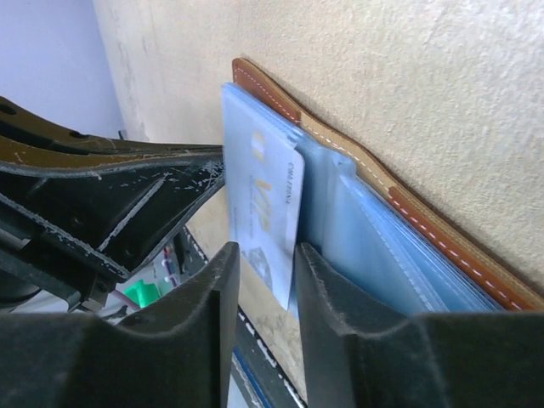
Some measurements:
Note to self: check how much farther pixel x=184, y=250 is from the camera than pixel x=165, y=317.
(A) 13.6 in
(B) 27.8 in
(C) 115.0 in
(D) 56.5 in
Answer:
(A) 13.6 in
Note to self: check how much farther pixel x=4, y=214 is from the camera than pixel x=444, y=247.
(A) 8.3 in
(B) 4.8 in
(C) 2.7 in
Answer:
(C) 2.7 in
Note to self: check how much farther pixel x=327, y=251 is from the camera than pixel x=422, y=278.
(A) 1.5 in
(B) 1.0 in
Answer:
(A) 1.5 in
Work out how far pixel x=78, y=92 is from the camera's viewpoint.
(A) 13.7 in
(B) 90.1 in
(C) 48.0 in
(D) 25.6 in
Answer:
(D) 25.6 in
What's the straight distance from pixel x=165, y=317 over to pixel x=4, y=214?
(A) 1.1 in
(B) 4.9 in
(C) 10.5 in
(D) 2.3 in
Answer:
(B) 4.9 in
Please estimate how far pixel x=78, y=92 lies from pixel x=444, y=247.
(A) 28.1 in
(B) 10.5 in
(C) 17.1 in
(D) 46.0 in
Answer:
(A) 28.1 in
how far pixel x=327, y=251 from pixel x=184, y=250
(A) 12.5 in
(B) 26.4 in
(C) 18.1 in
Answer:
(A) 12.5 in
